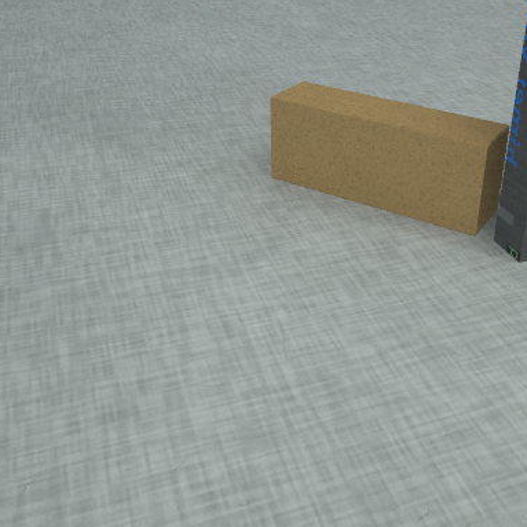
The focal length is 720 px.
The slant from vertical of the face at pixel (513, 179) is 0°.
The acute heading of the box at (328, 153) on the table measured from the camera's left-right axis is 35°.
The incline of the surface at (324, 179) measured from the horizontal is 90°.
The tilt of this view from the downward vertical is 58°.
